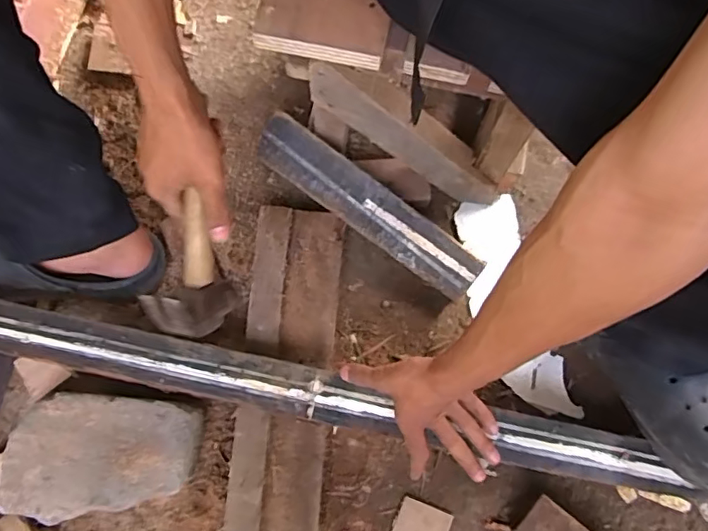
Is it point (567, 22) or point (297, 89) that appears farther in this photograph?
point (297, 89)

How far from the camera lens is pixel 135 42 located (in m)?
0.391

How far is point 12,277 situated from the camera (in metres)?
0.598

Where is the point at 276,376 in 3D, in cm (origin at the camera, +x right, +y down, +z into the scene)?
(-8.2, 11.8, 56.0)

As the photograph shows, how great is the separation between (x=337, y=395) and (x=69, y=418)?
285 mm

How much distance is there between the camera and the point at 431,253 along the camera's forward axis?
0.647 metres

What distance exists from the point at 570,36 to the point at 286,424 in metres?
0.447

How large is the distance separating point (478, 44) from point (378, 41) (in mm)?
153

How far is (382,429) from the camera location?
0.547 metres

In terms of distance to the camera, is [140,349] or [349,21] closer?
[349,21]

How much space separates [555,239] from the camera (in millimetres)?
313

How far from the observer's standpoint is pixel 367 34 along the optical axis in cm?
48.1

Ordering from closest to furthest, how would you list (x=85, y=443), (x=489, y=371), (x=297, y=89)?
1. (x=489, y=371)
2. (x=85, y=443)
3. (x=297, y=89)

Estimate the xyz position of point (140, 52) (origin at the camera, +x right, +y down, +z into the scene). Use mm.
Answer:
(-151, -148, 395)

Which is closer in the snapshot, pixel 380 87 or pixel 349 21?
pixel 349 21

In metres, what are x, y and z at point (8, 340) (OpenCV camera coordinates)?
(-0.362, 0.080, 0.551)

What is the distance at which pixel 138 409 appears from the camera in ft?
1.841

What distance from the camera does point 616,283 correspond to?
29.9 centimetres

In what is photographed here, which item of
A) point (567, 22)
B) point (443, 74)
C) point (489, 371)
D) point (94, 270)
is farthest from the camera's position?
point (94, 270)

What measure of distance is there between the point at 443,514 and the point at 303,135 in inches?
18.02

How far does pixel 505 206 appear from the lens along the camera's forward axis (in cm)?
72.2

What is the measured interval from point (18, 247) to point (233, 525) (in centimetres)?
36.3

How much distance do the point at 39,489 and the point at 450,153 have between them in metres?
0.572
